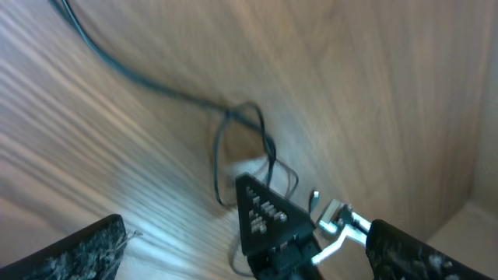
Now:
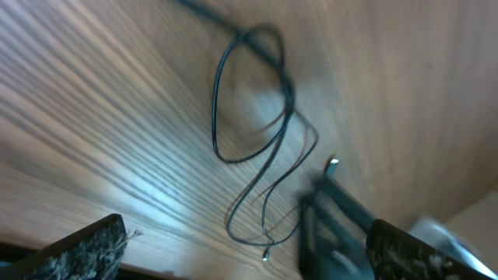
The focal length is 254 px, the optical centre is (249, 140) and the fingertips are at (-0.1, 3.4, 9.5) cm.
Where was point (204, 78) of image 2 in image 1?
[204, 146]
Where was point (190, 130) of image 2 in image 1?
[196, 185]
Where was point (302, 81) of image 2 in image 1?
[279, 137]
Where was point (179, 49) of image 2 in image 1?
[185, 128]
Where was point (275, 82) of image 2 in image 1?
[259, 142]
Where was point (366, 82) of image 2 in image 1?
[330, 129]
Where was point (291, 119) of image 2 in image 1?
[275, 165]
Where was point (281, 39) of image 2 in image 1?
[259, 110]
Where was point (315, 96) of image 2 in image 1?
[291, 146]
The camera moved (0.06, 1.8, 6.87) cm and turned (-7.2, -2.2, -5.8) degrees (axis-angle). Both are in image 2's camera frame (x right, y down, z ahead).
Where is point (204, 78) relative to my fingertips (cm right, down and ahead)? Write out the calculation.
Match in image 1: (204, 146)
Lens distortion: small
Corrected for the turn = (204, 146) rotated by (7.2, 2.2, 5.8) degrees = (215, 110)
Disparity in y = 110 - 78 = 32 px
Pixels from centre = 110 - 140 = -30 px
Depth = (focal length * move down - pixels from centre * move ahead) / disparity = (254 * 1.8 - (-30) * 6.87) / 32 = (457.2 - (-206.1)) / 32 = 663.3 / 32 = 20.7 cm
Right of the camera = (x - centre x) * depth / focal length = (204 - 249) * 20.7 / 254 = -3.7 cm
Down from the camera = (y - centre y) * depth / focal length = (78 - 140) * 20.7 / 254 = -5.1 cm
Offset = (right, down, depth) - fingertips = (-3.7, -5.1, 20.7) - (-0.1, 3.4, 9.5) = (-3.6, -8.5, 11.2) cm
Would closing now pinch that exact spot? no
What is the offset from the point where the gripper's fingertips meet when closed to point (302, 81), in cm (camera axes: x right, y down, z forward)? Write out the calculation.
Match in image 1: (279, 137)
Lens distortion: small
Corrected for the turn = (279, 137) rotated by (7.2, 2.2, 5.8) degrees = (291, 108)
Disparity in y = 108 - 81 = 27 px
Pixels from centre = 108 - 140 = -32 px
Depth = (focal length * move down - pixels from centre * move ahead) / disparity = (254 * 1.8 - (-32) * 6.87) / 27 = (457.2 - (-219.84)) / 27 = 677.04 / 27 = 25.1 cm
Right of the camera = (x - centre x) * depth / focal length = (302 - 249) * 25.1 / 254 = 5.2 cm
Down from the camera = (y - centre y) * depth / focal length = (81 - 140) * 25.1 / 254 = -5.8 cm
Offset = (right, down, depth) - fingertips = (5.2, -5.8, 25.1) - (-0.1, 3.4, 9.5) = (5.3, -9.2, 15.6) cm
Would closing now pinch that exact spot? no
